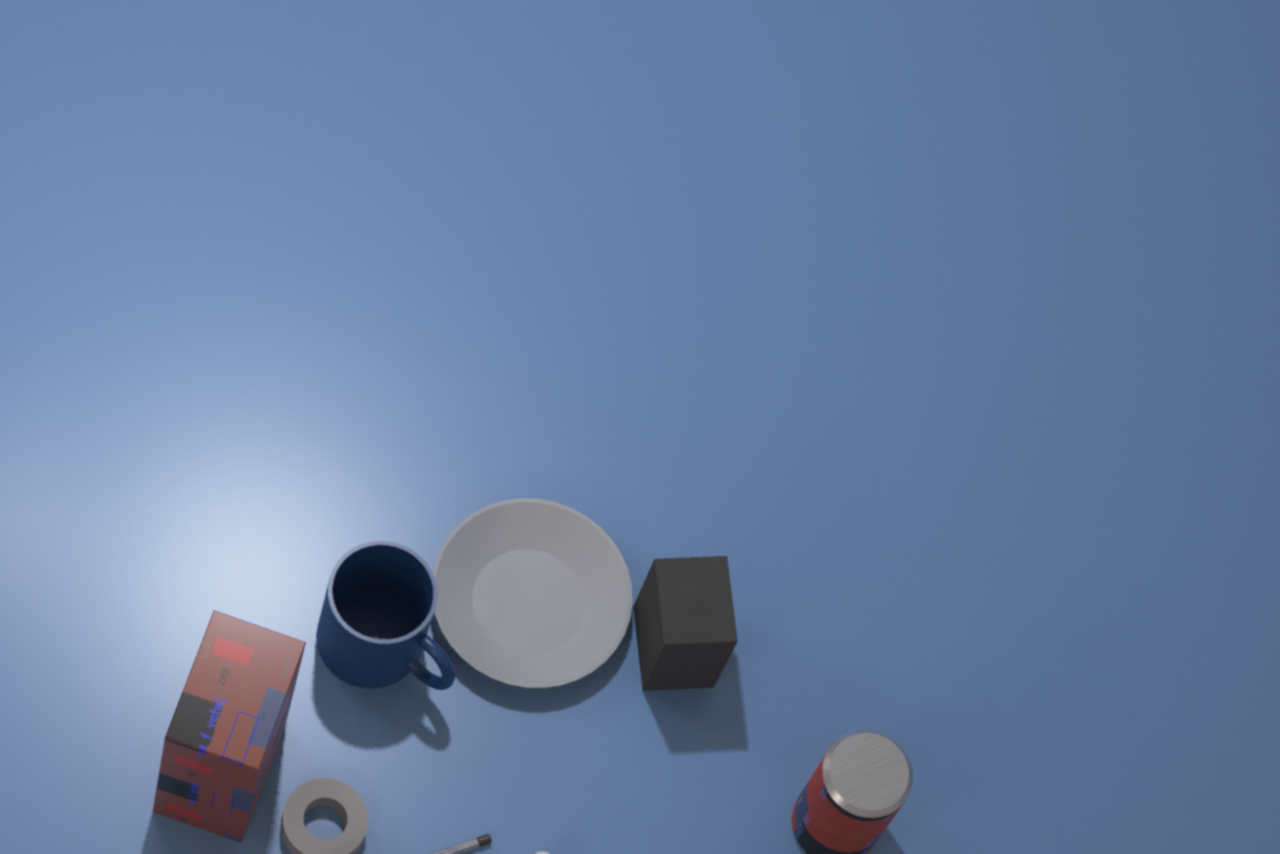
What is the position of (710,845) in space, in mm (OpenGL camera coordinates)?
(52, -307, -2951)

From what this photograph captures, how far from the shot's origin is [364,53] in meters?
3.169

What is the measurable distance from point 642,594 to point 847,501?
0.200m

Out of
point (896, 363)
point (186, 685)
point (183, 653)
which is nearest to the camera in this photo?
point (186, 685)

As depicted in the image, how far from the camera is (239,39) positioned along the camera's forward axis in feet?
10.354

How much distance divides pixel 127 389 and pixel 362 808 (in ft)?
1.233

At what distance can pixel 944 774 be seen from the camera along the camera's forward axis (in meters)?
3.004

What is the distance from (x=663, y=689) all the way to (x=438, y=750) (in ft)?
0.579

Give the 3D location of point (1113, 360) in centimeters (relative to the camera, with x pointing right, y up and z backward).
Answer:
(37.3, 5.2, -316.8)

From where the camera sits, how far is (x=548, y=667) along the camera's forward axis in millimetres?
2973

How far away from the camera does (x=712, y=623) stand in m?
2.914

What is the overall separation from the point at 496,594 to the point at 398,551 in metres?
0.118

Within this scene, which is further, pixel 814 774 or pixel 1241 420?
pixel 1241 420

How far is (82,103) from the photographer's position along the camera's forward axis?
122.48 inches

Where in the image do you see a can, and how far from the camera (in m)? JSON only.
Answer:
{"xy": [852, 794], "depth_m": 2.854}

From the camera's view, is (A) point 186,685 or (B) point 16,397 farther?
(B) point 16,397

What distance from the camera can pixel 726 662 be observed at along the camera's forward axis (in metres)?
2.951

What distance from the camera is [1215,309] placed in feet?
10.503
